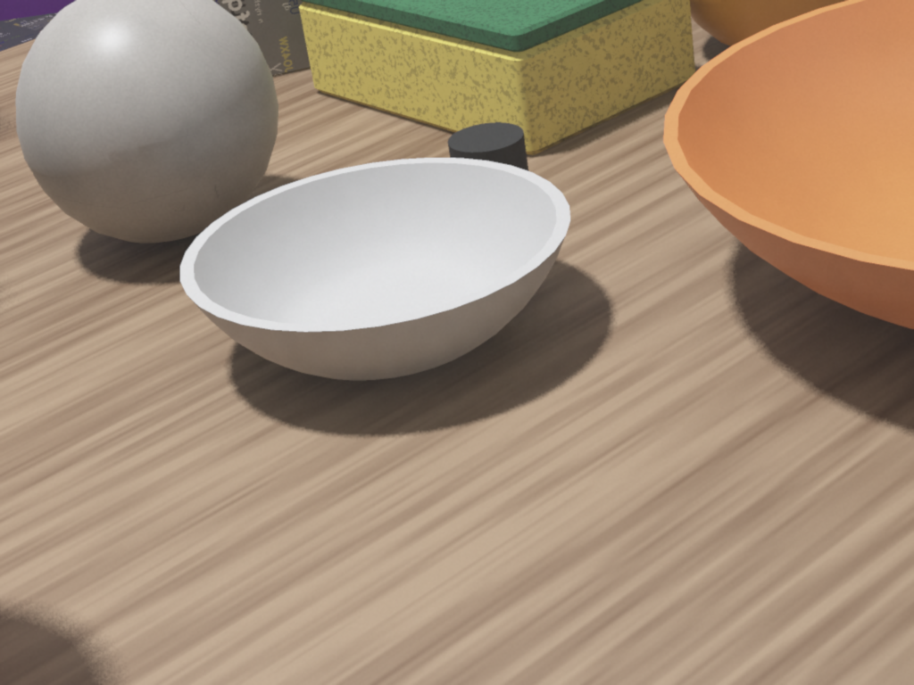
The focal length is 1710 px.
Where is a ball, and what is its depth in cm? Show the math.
Location: (146, 115)
Edges: (16, 121), (277, 121)
Span in pixels = 277 - 16 = 261 px
Real span: about 6.4 cm
Distance from the camera = focal length * real span / span in pixels = 1710 * 6.4 / 261 = 41.9 cm
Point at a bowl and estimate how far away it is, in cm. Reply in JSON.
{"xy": [378, 264], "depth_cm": 40.7}
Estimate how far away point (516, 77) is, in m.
0.46
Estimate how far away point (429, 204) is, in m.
0.41
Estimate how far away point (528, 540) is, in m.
0.31
